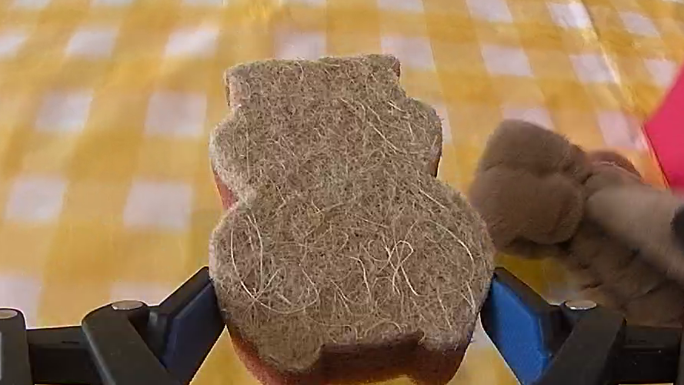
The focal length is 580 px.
**Splitting the image down the middle, would the left piece hold more or less of the plush towel near (557, 215) than the right piece?**
Less

**If this picture were projected onto a translucent screen, which side would the plush towel near (557, 215) be on for someone watching from behind it: right or left?**
Left

